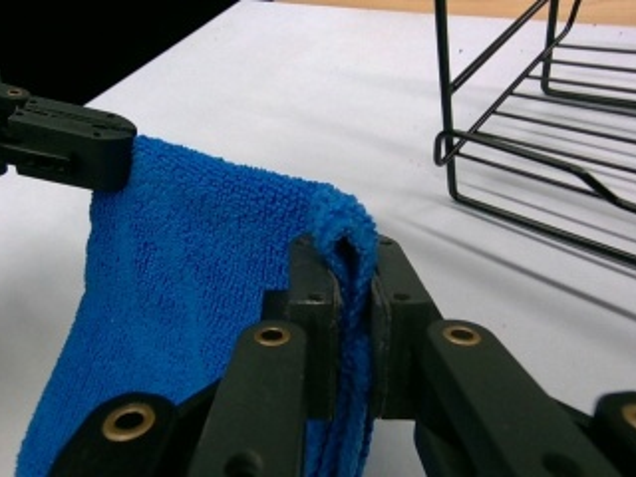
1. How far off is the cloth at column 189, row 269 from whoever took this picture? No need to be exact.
15cm
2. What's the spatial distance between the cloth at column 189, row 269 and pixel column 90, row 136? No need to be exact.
6cm
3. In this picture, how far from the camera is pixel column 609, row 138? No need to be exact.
24cm
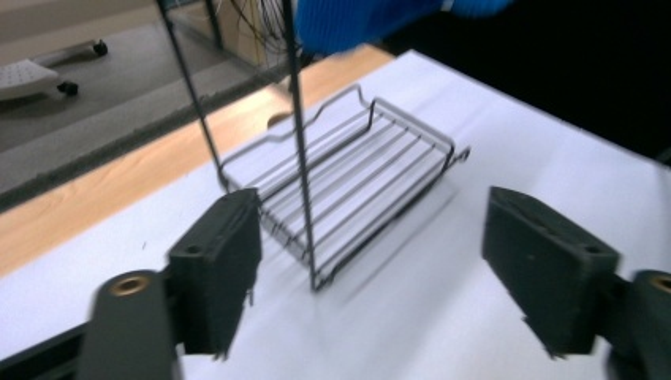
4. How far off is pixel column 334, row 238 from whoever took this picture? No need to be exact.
32cm
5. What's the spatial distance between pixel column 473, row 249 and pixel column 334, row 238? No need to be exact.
13cm
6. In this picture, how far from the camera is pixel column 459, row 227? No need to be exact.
33cm
